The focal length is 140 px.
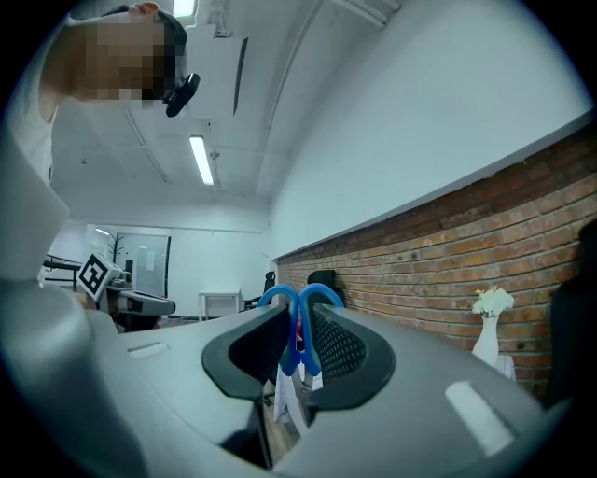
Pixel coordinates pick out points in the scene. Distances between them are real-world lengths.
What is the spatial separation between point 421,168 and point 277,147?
231.5cm

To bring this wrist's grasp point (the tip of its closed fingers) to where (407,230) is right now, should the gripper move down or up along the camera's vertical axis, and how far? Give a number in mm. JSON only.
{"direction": "up", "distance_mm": 83}

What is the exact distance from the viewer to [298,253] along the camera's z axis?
2.07 metres

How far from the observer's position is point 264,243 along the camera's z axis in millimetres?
3477

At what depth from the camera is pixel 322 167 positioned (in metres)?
1.24

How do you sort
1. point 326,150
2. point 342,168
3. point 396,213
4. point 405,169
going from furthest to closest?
point 326,150
point 342,168
point 396,213
point 405,169

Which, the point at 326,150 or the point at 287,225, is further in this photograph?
the point at 287,225

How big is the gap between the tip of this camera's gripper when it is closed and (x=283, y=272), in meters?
2.85

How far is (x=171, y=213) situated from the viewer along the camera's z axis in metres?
2.78

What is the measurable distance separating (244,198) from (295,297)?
3.93m

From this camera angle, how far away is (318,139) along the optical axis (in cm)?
132.2

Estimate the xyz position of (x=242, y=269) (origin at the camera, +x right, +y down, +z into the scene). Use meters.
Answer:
(-1.325, 0.787, 3.129)

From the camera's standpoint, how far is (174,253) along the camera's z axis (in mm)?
2633

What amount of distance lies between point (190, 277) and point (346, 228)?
11.216 feet

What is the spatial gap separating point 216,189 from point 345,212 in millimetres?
3578

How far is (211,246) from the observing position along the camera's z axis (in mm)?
2993

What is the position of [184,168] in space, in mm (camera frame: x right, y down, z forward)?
(-2632, -1539, 2505)

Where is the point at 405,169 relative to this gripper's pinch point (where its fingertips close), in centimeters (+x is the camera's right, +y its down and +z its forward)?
(47.4, -34.7, 39.6)

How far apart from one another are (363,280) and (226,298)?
299.6 cm

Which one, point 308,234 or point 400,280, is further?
point 308,234

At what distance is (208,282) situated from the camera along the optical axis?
2770mm

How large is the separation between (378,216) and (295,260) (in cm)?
170.4

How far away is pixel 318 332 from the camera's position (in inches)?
3.59

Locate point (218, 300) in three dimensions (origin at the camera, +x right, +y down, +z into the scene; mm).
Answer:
(-1786, 1424, 2713)

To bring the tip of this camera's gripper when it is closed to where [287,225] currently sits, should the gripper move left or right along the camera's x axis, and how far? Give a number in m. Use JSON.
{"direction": "left", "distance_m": 0.176}

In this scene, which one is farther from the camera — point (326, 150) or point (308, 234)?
point (308, 234)

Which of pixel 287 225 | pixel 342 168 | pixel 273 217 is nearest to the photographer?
pixel 342 168
